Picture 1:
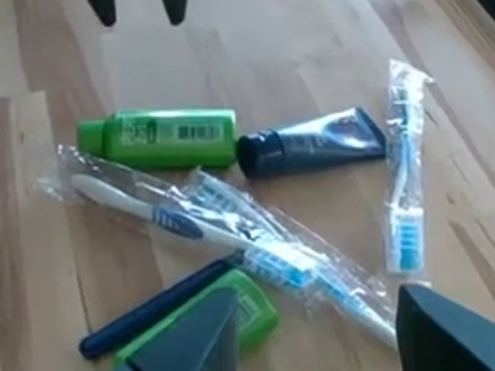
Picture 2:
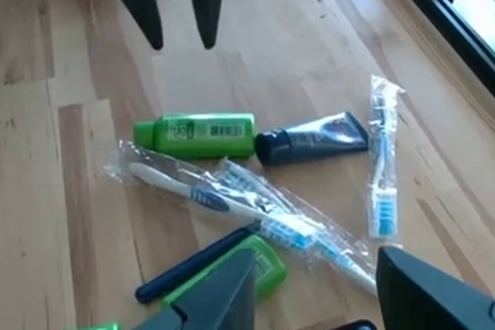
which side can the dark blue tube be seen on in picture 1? left
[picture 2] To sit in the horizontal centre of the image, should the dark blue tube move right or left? right
